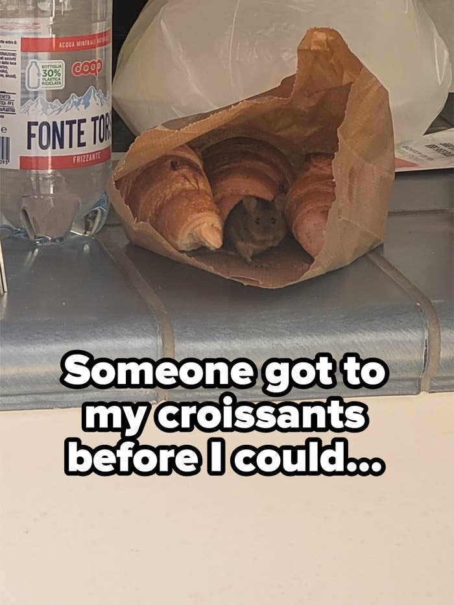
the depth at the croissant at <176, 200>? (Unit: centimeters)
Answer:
Around 114.3cm
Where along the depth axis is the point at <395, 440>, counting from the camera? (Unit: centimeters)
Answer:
Around 109.6cm
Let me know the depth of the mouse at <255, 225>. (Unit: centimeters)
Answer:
Around 118.8cm
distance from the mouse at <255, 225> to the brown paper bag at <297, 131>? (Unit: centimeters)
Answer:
Around 9.2cm
